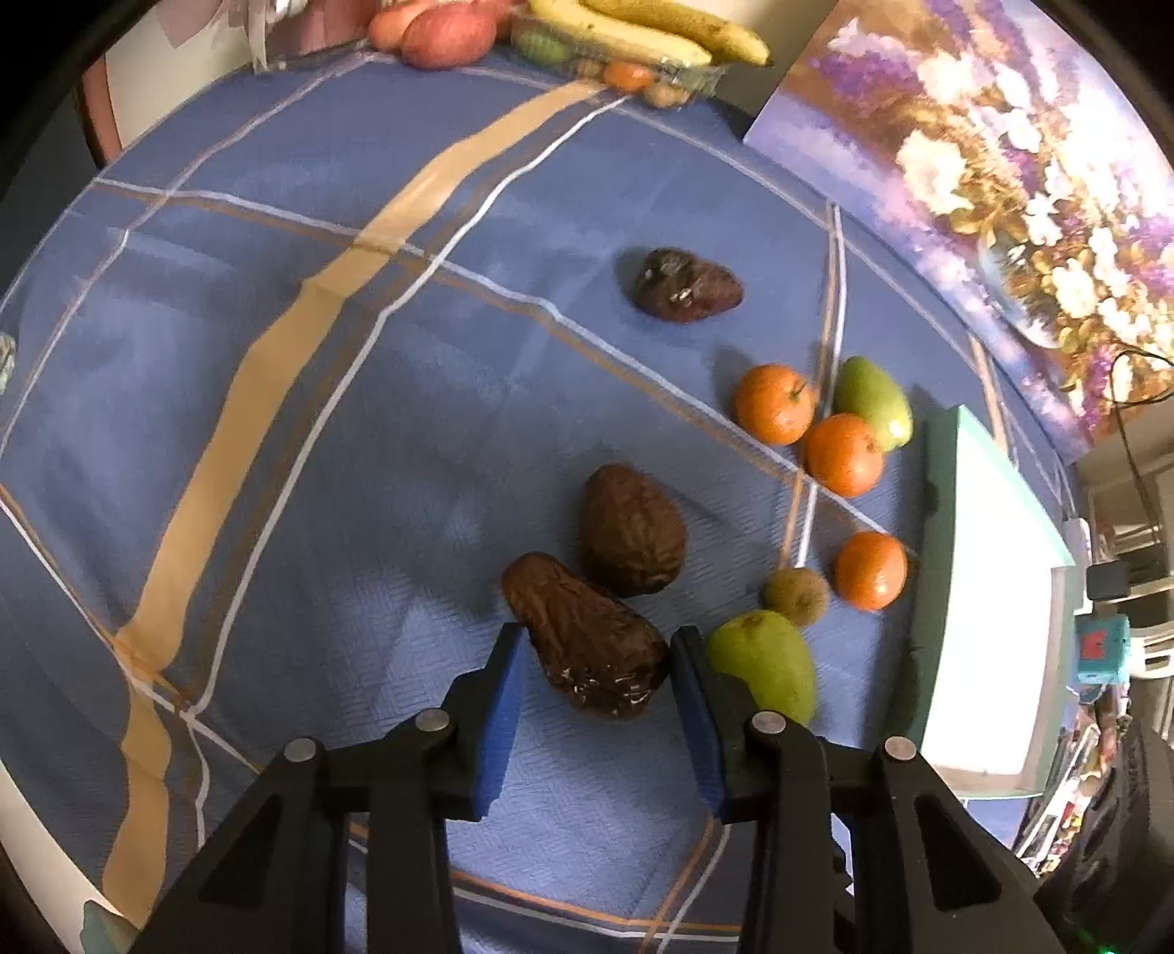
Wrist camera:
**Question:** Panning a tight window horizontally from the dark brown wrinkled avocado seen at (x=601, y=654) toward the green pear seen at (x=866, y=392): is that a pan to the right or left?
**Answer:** Right

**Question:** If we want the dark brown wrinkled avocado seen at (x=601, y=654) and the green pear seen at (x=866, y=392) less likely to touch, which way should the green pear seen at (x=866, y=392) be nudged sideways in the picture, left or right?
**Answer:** Right

